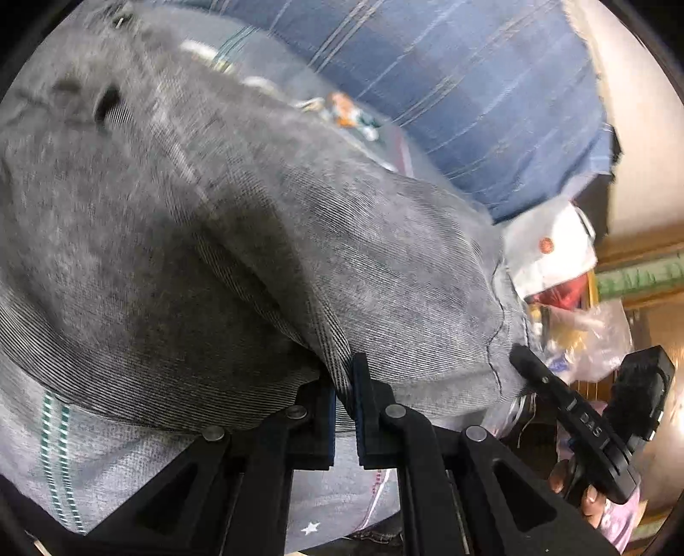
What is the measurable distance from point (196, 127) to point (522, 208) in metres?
0.631

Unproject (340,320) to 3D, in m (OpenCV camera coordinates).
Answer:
(0.000, 0.014, 0.134)

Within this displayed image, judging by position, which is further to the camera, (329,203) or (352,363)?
(329,203)

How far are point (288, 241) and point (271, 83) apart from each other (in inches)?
6.27

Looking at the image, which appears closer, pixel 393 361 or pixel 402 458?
pixel 402 458

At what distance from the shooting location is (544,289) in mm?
459

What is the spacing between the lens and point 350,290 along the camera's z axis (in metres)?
0.142

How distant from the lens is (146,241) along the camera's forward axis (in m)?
0.094

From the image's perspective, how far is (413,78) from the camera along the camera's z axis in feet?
0.831

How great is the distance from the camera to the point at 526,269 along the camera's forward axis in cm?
45.1

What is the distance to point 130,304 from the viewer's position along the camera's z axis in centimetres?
8.7

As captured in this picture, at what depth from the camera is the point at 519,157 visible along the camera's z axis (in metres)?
0.359

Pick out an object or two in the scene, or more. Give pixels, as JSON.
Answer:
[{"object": "clear plastic bag", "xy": [586, 338]}]

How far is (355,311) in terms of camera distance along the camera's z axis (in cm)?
14.2

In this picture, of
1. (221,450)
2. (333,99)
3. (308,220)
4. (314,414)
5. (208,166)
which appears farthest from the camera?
(333,99)

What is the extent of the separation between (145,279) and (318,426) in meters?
0.094

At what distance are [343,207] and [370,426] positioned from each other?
11.2 cm

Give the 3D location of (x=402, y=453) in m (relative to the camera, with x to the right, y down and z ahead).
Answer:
(0.017, 0.045, 0.063)
